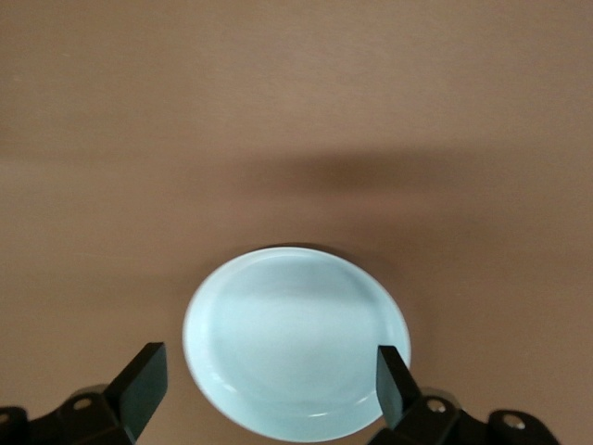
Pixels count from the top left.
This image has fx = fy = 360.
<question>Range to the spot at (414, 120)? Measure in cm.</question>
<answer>24.8</answer>
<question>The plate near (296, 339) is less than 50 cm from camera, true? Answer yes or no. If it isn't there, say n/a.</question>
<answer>yes</answer>
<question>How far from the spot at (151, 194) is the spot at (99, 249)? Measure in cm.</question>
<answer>7.5</answer>
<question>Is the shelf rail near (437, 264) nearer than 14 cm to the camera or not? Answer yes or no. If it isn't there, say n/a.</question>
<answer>n/a</answer>
